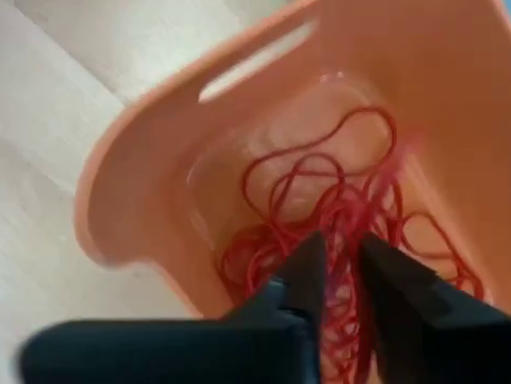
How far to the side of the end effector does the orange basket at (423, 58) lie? Probably 40 millimeters to the right.
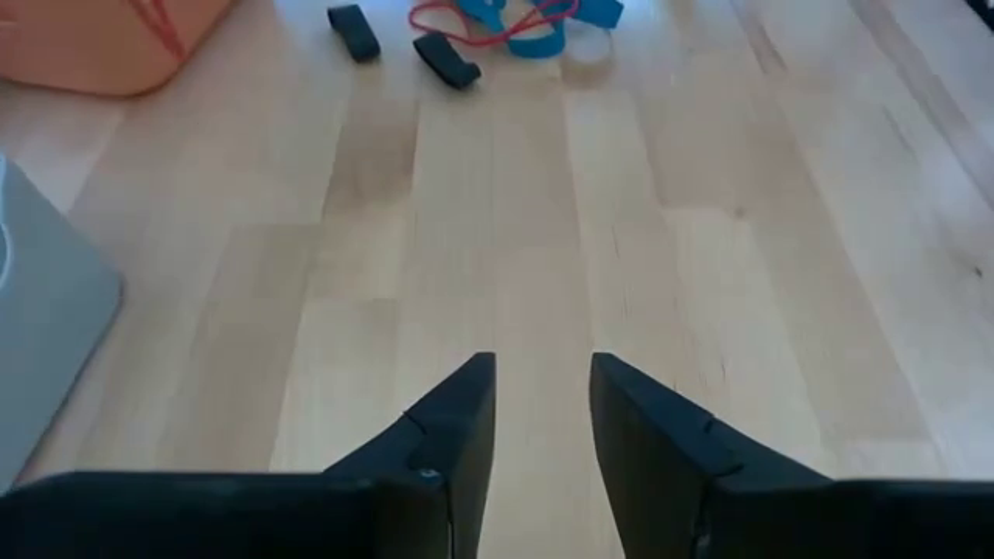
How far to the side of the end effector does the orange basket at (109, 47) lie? Probably 237 millimeters to the left.
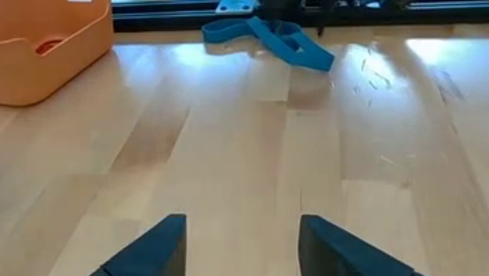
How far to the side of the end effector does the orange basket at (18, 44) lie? Probably 189 millimeters to the left.
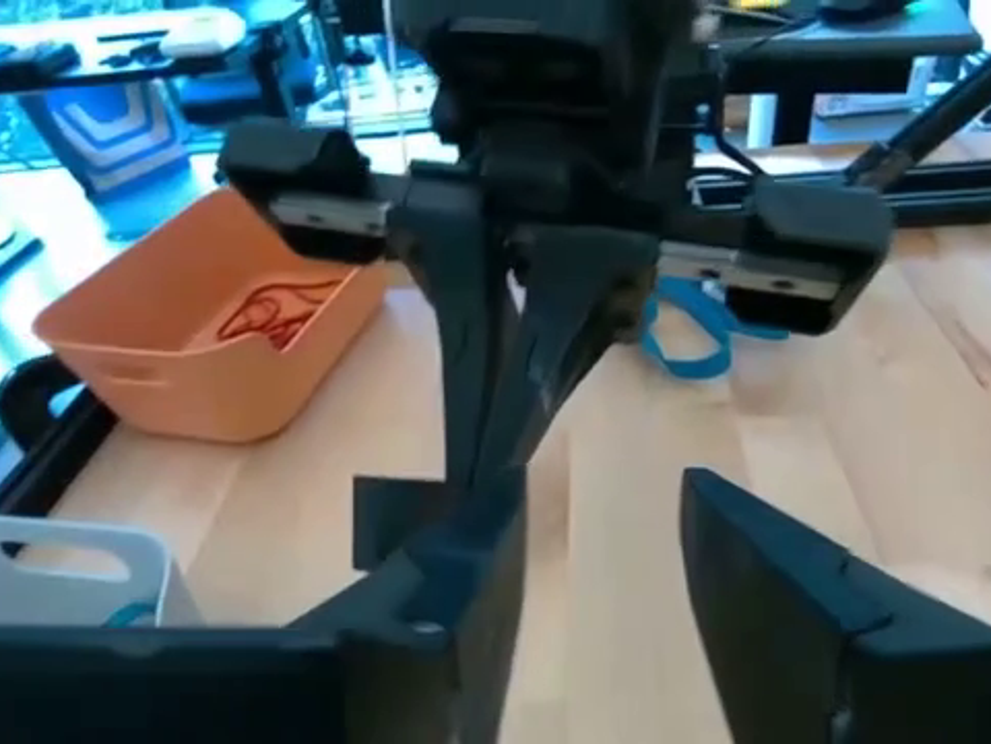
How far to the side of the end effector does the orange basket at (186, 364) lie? Probably 196 millimeters to the left.
